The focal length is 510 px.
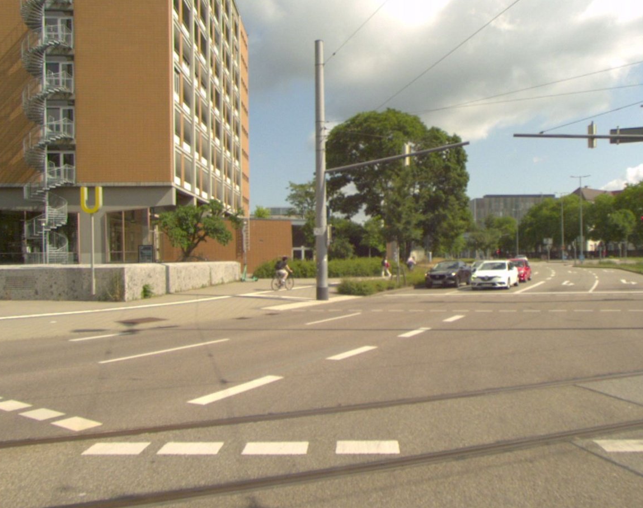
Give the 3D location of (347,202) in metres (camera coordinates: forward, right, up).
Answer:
(65.27, 3.58, 6.59)

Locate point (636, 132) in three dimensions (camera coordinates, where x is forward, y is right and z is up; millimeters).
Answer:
(16808, 10852, 4151)

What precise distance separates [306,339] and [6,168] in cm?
4073

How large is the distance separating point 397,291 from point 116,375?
18.6m

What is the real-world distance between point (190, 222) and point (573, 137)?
30344mm

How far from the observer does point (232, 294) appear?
78.9ft

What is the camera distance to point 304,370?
788 centimetres

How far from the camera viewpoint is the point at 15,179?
140 feet

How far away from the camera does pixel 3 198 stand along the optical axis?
43.0 metres

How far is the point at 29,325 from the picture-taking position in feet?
48.7

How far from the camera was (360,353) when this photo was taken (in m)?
9.32

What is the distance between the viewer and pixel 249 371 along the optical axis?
7.91 meters

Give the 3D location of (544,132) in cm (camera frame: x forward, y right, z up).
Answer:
(1790, 808, 436)

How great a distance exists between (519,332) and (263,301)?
12227 mm

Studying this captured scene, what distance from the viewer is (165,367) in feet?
28.0

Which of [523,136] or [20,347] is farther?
[523,136]

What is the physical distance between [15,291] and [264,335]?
13.6 m

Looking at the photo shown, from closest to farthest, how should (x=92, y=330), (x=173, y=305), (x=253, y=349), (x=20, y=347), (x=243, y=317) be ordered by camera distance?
1. (x=253, y=349)
2. (x=20, y=347)
3. (x=92, y=330)
4. (x=243, y=317)
5. (x=173, y=305)

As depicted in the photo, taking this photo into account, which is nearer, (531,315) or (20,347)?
(20,347)

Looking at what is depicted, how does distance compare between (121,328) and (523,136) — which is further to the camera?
(523,136)

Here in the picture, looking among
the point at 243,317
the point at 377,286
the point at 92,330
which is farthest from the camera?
the point at 377,286

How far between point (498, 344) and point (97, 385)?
6792 millimetres

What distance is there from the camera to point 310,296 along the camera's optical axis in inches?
916
